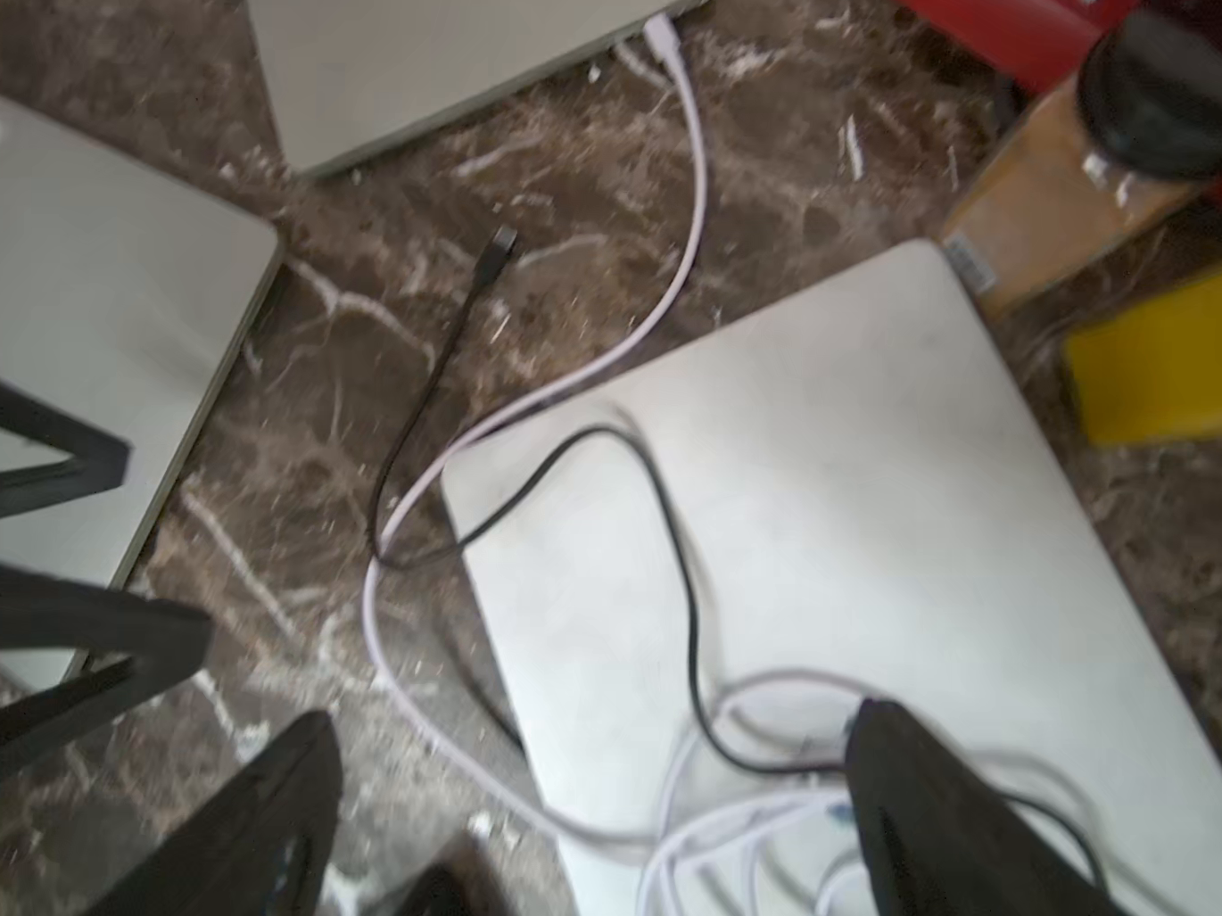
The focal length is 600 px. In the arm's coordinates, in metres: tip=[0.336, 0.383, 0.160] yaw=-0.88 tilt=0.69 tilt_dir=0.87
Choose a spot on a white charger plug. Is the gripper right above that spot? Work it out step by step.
White charger plug: pixel (657, 35)
Going straight down, the gripper lands at: (652, 623)
Offset right in the picture ≈ 0.005 m
Offset up in the picture ≈ 0.227 m
Picture right, in the arm's axes = (cos(yaw), sin(yaw)) = (cos(-0.88), sin(-0.88)) = (0.637, -0.771)
Picture up, in the arm's axes = (-sin(yaw), cos(yaw)) = (0.771, 0.637)
Move = offset right · picture right + offset up · picture up = 0.005 · (0.637, -0.771) + 0.227 · (0.771, 0.637) = (0.178, 0.141) m
Goal = tip + move = (0.336, 0.383) + (0.178, 0.141) = (0.514, 0.524) m
Distance to move = √(0.178² + 0.141²) = 0.227 m
Lined up (within 0.02 m)? 0.227 ≥ 0.02, so no
